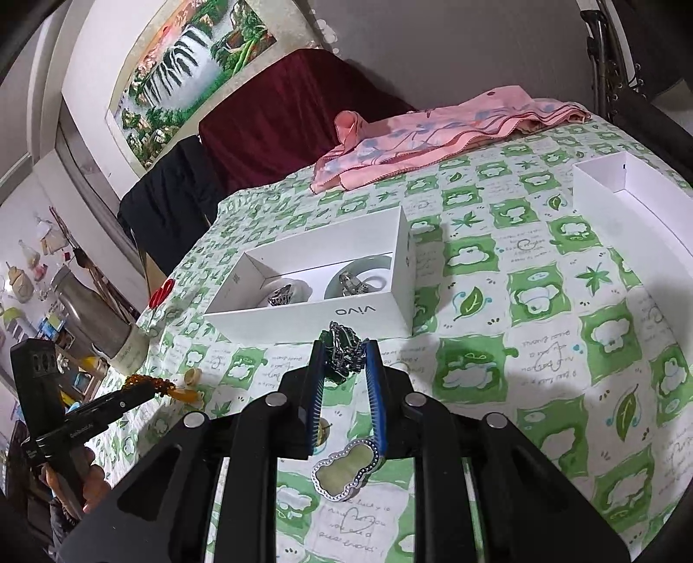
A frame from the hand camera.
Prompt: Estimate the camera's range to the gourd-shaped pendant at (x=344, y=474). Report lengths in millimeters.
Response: Roughly 118 millimeters.

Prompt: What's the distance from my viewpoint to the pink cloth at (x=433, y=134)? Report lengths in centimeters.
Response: It's roughly 36.7 centimeters from the lens.

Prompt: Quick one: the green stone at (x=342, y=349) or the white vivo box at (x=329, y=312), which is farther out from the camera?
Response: The farther one is the white vivo box.

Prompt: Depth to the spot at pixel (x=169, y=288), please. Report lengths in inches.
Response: About 19.2 inches.

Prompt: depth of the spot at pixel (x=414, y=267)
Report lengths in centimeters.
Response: Depth: 20.6 centimeters.

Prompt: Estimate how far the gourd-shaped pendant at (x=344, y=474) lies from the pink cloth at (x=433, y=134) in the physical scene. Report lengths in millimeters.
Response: Just about 450 millimeters.

